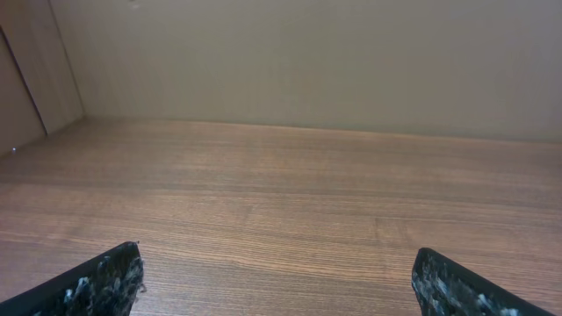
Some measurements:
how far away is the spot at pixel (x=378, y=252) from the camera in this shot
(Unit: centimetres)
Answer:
32.0 centimeters.
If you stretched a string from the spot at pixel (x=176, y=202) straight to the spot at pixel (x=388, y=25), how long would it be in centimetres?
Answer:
47.7 centimeters.
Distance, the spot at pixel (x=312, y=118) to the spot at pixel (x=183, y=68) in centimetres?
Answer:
29.5 centimeters.
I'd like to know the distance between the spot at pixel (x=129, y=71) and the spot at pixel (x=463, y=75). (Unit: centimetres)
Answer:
69.1 centimeters.
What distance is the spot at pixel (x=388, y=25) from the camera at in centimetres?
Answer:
52.2 centimeters.
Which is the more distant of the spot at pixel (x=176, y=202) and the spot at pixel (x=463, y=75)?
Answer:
The spot at pixel (x=463, y=75).
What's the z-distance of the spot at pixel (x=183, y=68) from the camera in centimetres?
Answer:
60.7 centimeters.
